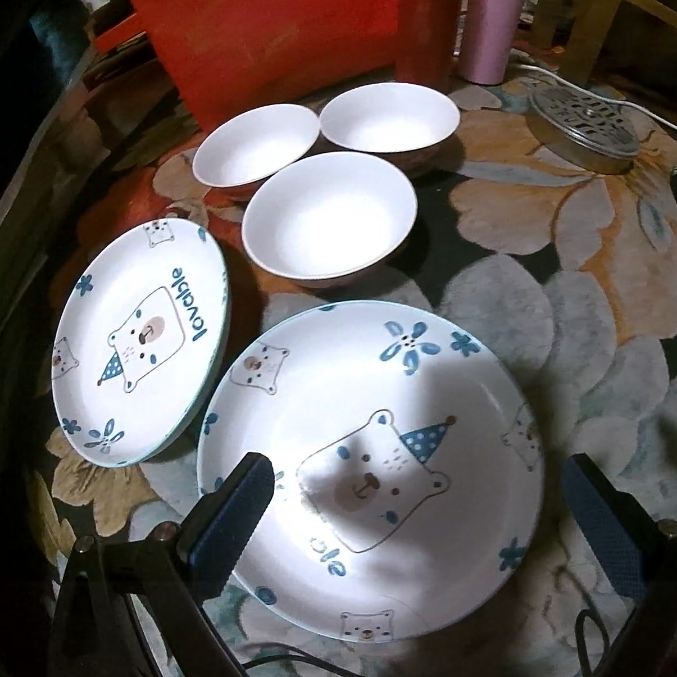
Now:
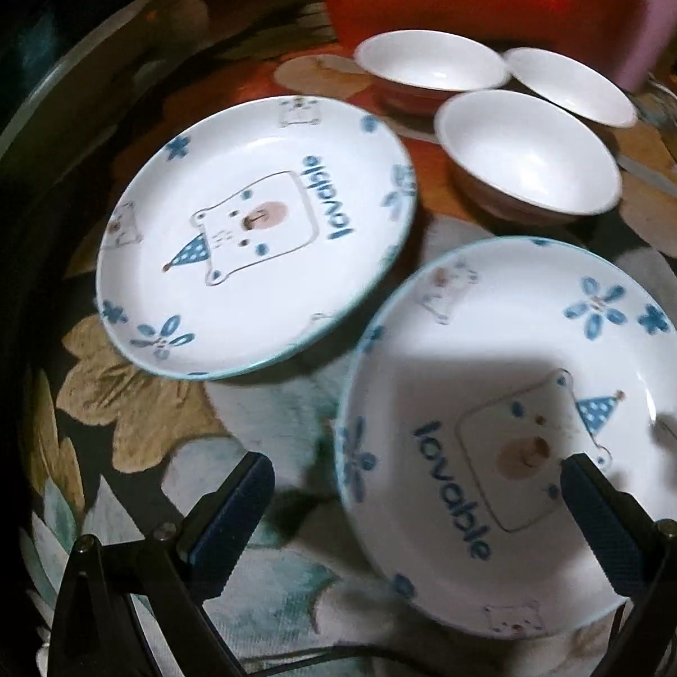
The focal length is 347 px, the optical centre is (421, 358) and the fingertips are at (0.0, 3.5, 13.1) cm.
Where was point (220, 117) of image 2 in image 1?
[109, 250]
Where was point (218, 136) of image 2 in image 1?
[110, 268]
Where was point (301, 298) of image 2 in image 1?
[180, 393]
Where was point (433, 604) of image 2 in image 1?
[301, 614]
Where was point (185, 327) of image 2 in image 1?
[118, 427]
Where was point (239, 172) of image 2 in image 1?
[130, 295]
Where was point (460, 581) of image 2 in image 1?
[323, 594]
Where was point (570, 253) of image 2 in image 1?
[362, 308]
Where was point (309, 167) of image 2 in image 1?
[175, 279]
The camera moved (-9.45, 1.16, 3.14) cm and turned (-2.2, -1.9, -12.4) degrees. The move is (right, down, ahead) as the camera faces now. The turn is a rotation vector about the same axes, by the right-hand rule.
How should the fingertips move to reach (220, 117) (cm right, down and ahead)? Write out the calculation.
Same point in image 1: (109, 250)
Lens distortion: too large to triangulate
Estimated depth: about 15.8 cm
Right of the camera: about -13.3 cm
Down from the camera: about -15.9 cm
From the fingertips = (right, down, depth) - fingertips = (-13.3, -15.9, 15.8) - (0.0, 3.5, 13.1) = (-13.3, -19.4, 2.7) cm
If I closed now, would that point be between the fingertips? no
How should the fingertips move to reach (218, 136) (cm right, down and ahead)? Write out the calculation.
Same point in image 1: (110, 268)
Lens distortion: too large to triangulate
Estimated depth: about 16.6 cm
Right of the camera: about -13.5 cm
Down from the camera: about -14.8 cm
From the fingertips = (right, down, depth) - fingertips = (-13.5, -14.8, 16.6) - (0.0, 3.5, 13.1) = (-13.5, -18.3, 3.5) cm
If I closed now, would that point be between the fingertips? no
